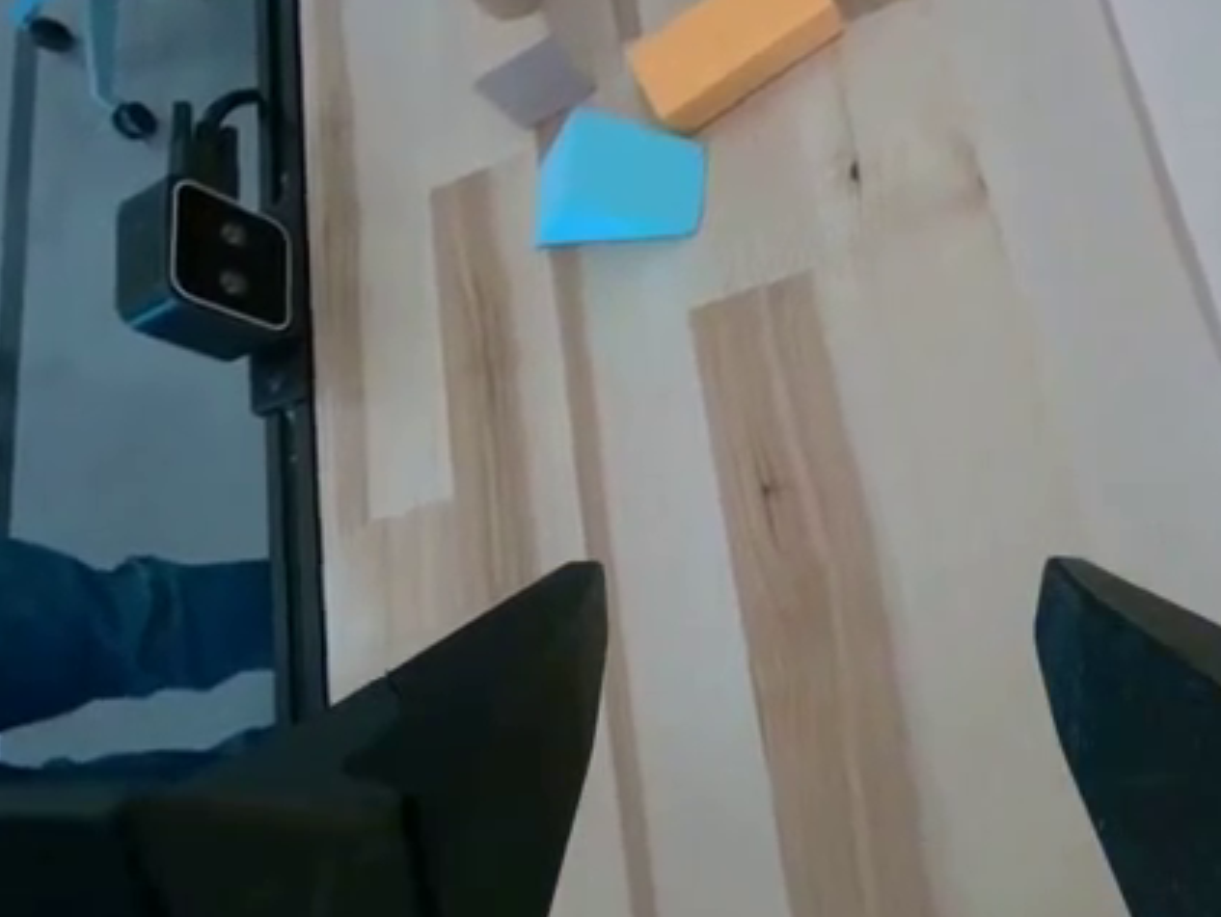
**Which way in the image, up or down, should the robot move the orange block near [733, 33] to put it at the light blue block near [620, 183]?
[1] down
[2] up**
1

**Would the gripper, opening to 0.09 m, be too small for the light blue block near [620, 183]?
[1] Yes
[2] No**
2

